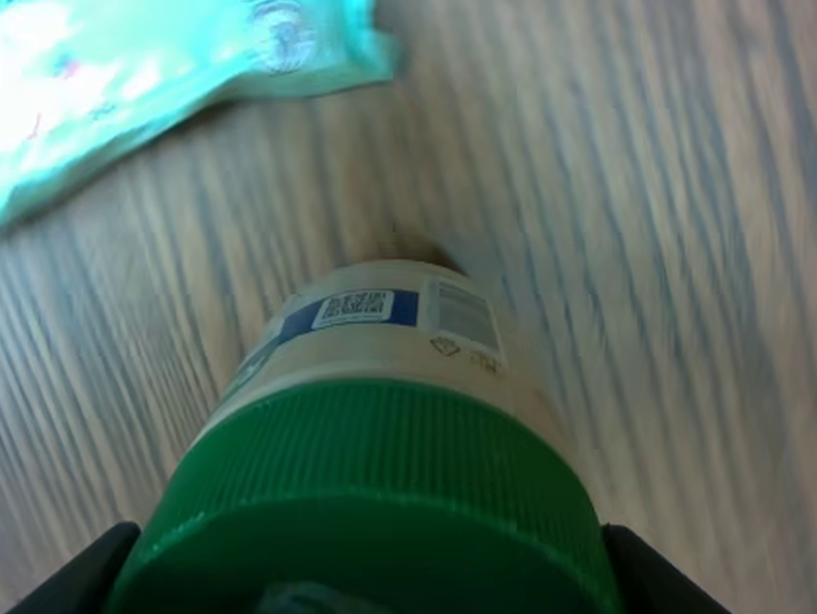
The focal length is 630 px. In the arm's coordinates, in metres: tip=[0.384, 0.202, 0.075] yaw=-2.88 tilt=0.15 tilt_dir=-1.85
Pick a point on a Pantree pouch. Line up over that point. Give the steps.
Pantree pouch: at (12, 82)
Going straight down, the gripper lands at: (366, 373)
Offset right in the image ≈ -0.068 m
Offset up in the image ≈ 0.071 m
Image right, in the arm's axes = (cos(yaw), sin(yaw)) = (cos(-2.88), sin(-2.88)) = (-0.966, -0.259)
Image up, in the arm's axes = (-sin(yaw), cos(yaw)) = (0.259, -0.966)
Move = offset right · image right + offset up · image up = -0.068 · (-0.966, -0.259) + 0.071 · (0.259, -0.966) = (0.084, -0.051) m
Goal = tip + move = (0.384, 0.202) + (0.084, -0.051) = (0.468, 0.151) m
Distance to move = √(0.084² + (-0.051)²) = 0.098 m
Lined up before moving (within 0.02 m)? 0.098 ≥ 0.02, so no
